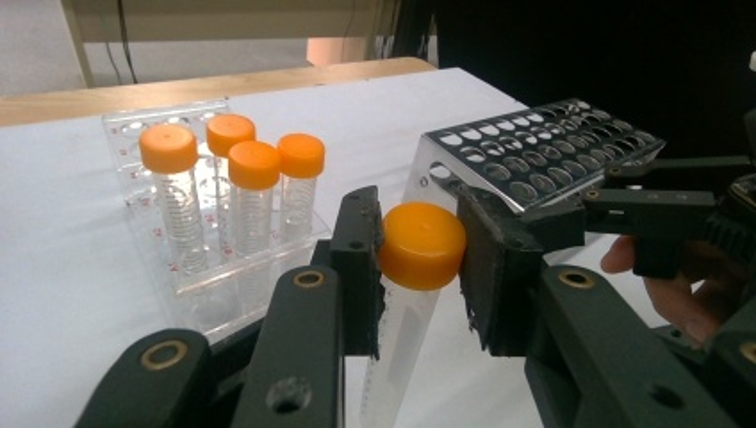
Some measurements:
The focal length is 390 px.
After mirroring the image left-to-right, would the orange cap near 421,252 sit to the left or right of the orange-capped tube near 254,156?
=> Left.
A crop window starts centred on the image; to move it farther from the orange-capped tube, should it slide right or left?
=> Right.
Using the usual image convention with the origin at the top-left corner, which has a greater row index: the orange-capped tube or the orange cap near 421,252?
=> The orange cap.
With focus locked on the orange cap near 421,252, does the orange-capped tube sit behind the focus or in front of the focus?
=> Behind the focus.
